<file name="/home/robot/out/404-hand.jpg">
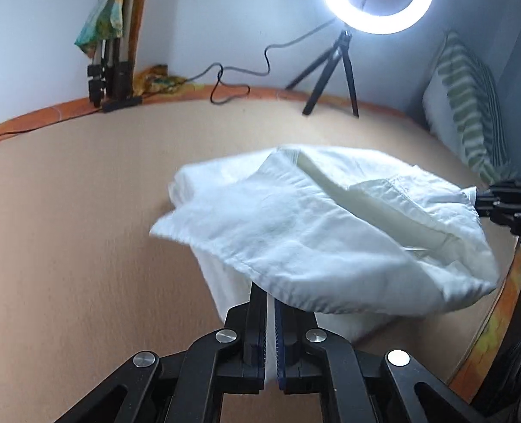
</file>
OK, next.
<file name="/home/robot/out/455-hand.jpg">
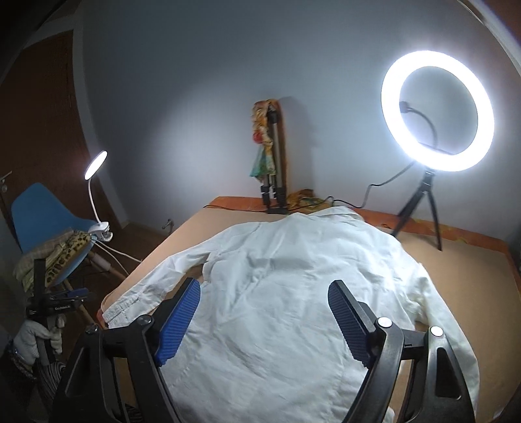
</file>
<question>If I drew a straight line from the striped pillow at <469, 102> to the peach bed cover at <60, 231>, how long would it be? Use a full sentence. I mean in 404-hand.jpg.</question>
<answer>Measured in 3D, the distance from the striped pillow at <469, 102> to the peach bed cover at <60, 231> is 106.6 cm.</answer>
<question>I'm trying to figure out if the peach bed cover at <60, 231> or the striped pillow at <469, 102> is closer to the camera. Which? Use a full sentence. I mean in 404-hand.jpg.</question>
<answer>Between the peach bed cover at <60, 231> and the striped pillow at <469, 102>, the lens is nearest to the peach bed cover.</answer>
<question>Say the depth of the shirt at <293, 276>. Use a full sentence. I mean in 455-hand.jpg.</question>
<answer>The distance from the camera to the shirt at <293, 276> comes out to 39.6 cm.</answer>
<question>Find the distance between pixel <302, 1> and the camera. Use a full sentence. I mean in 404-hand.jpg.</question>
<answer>Measured from the camera, pixel <302, 1> is 42.5 cm away.</answer>
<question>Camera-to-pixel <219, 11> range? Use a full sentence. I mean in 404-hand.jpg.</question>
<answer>Relative to the camera, pixel <219, 11> sits at a depth of 38.9 cm.</answer>
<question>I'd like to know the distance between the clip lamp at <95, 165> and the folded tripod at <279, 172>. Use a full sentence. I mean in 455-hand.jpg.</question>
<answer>The clip lamp at <95, 165> and the folded tripod at <279, 172> sit about 57.6 cm from each other.</answer>
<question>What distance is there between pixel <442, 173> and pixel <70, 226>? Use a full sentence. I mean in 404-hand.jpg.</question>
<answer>From pixel <442, 173> to pixel <70, 226> it is 64.9 cm.</answer>
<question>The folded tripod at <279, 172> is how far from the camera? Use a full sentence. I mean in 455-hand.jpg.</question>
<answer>The folded tripod at <279, 172> sits 58.0 cm from the camera.</answer>
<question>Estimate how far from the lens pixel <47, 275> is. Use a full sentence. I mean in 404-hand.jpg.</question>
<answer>From the lens, pixel <47, 275> is about 15.3 cm away.</answer>
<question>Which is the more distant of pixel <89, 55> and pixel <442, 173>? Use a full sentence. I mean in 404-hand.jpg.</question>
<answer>Between pixel <89, 55> and pixel <442, 173>, the more distant from the lens is pixel <442, 173>.</answer>
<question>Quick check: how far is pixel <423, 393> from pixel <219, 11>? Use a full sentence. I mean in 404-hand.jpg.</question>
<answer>As the crow flies, pixel <423, 393> to pixel <219, 11> is 55.9 cm.</answer>
